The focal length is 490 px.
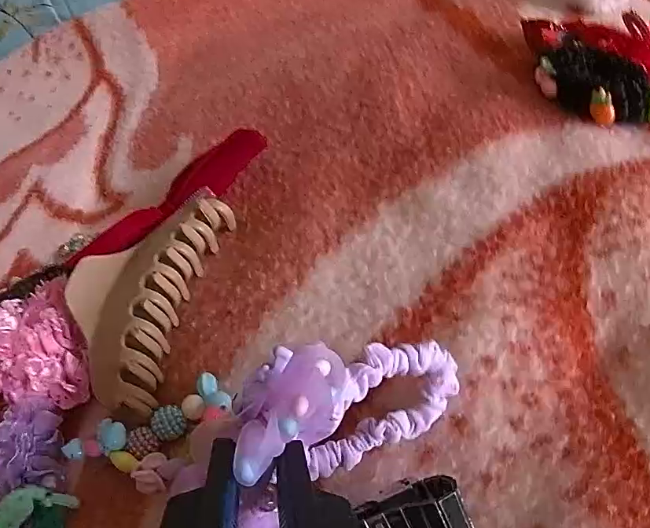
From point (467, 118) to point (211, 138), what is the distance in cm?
15.7

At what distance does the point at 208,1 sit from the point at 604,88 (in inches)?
13.11

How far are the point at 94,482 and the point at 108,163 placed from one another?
242mm

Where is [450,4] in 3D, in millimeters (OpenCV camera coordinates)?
(99, -195, 318)

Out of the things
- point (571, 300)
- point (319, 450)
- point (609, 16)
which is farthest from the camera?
point (609, 16)

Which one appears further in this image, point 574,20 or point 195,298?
point 574,20

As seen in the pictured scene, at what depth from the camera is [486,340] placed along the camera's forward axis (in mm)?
160

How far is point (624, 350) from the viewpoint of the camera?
145 millimetres

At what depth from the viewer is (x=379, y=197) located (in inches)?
8.52

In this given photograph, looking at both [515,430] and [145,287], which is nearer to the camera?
[515,430]

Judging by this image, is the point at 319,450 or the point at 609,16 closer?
the point at 319,450

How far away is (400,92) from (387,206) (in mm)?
90

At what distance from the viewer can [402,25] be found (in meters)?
0.31

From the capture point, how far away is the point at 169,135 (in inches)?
12.52

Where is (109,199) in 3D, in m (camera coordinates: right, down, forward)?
(-0.142, -0.047, 0.300)

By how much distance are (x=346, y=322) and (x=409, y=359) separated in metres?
0.04

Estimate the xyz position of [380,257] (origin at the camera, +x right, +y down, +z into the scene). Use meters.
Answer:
(0.022, -0.003, 0.194)

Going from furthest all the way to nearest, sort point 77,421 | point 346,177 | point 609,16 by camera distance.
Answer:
point 609,16 → point 346,177 → point 77,421

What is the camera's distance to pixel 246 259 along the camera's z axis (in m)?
0.22

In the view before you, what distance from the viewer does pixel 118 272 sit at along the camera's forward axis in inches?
8.09

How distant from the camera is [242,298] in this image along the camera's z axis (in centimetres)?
20.1

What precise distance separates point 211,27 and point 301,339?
12.46 inches

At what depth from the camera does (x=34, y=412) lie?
0.17m
